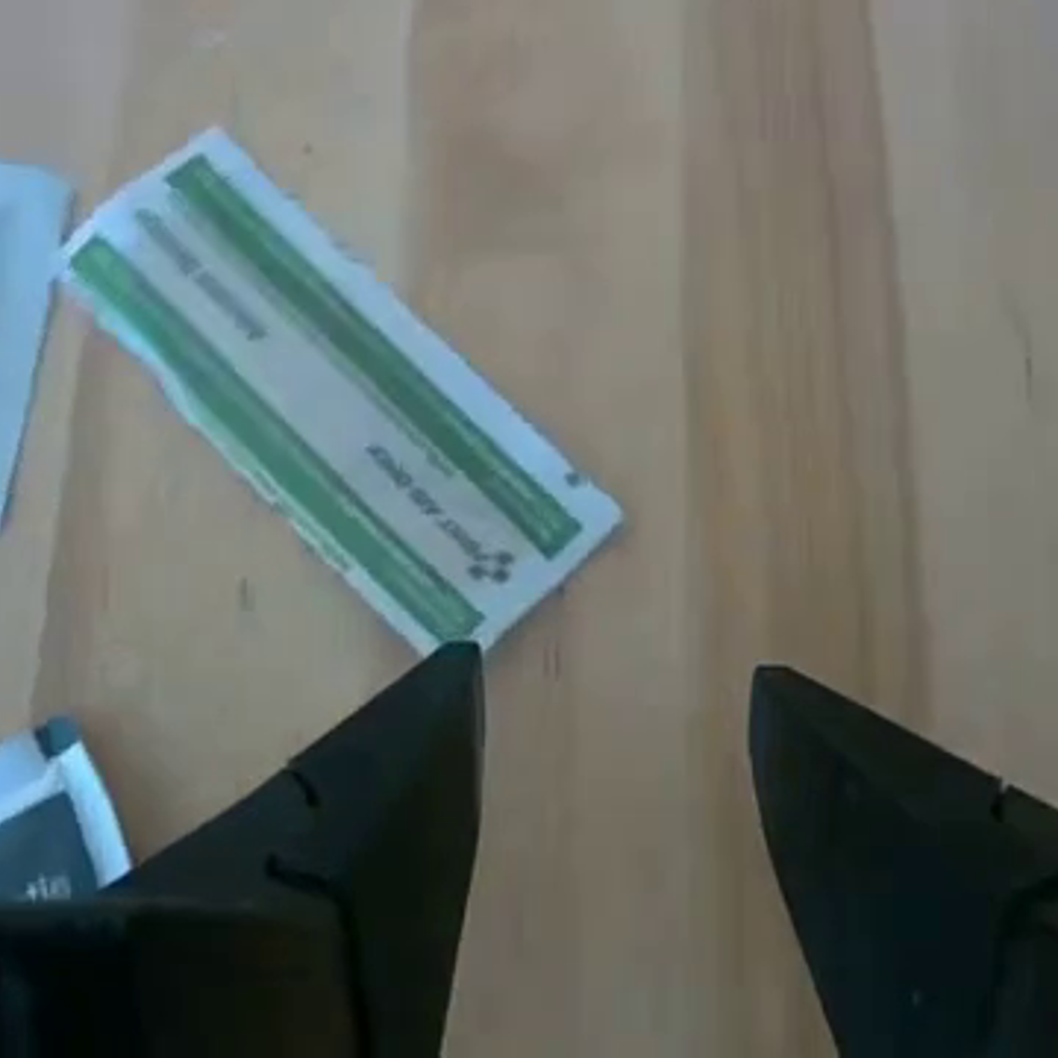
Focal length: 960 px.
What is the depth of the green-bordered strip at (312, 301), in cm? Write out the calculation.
Physical size ≈ 8.4 cm
Edges: (177, 169), (563, 544)
Apparent size = √((563 - 177)² + (544 - 169)²) = 538 px
Distance = focal length · physical size / apparent size = 960 · 8.4 / 538 = 15.0 cm
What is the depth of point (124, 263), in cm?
14.4
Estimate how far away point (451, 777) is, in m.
0.098
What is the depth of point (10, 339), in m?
0.140
